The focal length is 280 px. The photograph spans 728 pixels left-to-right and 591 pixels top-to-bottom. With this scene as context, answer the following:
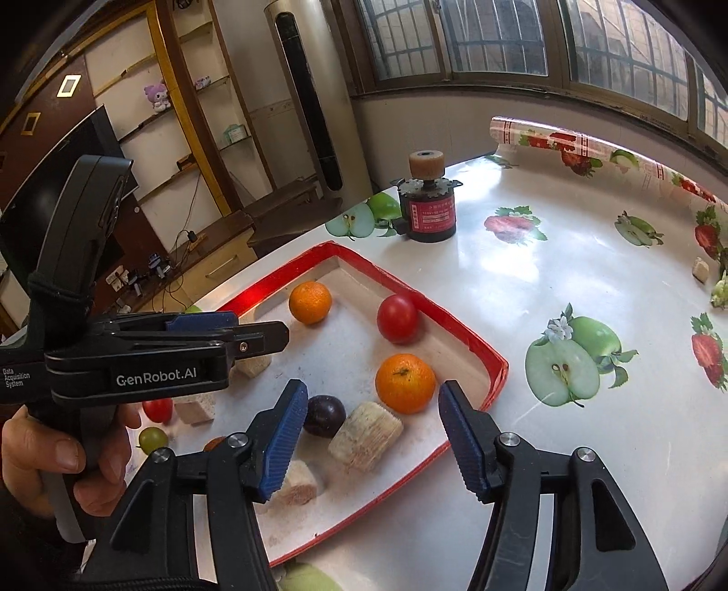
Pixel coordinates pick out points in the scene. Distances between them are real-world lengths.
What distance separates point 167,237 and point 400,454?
2.125 m

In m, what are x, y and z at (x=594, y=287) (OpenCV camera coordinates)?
(0.201, -0.023, 0.193)

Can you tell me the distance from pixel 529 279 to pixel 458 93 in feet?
4.550

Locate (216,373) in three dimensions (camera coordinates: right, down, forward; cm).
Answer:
(-6.1, 2.4, 9.7)

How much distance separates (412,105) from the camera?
1.304 metres

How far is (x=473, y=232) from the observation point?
0.282 m

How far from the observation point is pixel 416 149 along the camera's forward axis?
1.529 metres

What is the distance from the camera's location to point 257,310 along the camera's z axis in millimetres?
251

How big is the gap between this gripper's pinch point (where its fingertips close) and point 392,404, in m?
0.029

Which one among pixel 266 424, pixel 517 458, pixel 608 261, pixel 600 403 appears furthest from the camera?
pixel 608 261

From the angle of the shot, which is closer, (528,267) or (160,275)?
(528,267)

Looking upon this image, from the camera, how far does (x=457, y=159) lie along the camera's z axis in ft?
4.451

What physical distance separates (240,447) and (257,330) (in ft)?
0.281

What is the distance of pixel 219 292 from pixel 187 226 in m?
1.876

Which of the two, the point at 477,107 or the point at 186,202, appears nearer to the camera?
the point at 477,107

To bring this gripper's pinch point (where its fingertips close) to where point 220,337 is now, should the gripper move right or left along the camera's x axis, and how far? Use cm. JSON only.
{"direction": "left", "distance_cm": 7.4}

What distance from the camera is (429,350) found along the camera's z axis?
0.628 ft

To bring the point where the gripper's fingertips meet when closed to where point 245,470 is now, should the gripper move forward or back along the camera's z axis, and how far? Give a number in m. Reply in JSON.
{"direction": "back", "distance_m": 0.064}

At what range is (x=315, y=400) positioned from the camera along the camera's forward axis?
0.159 metres

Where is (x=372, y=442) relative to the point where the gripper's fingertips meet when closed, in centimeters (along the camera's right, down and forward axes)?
(-0.1, 3.1, 0.6)

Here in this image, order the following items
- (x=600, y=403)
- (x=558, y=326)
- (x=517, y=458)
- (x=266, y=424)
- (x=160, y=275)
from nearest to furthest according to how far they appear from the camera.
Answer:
(x=517, y=458)
(x=266, y=424)
(x=600, y=403)
(x=558, y=326)
(x=160, y=275)

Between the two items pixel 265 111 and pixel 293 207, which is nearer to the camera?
pixel 293 207

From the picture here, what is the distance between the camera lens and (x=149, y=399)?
0.075 m

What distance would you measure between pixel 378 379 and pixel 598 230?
1.025ft

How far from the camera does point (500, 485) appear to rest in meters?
0.061

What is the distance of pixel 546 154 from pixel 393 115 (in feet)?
4.913

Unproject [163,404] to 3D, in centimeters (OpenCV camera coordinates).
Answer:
(-17.7, 7.8, 18.1)
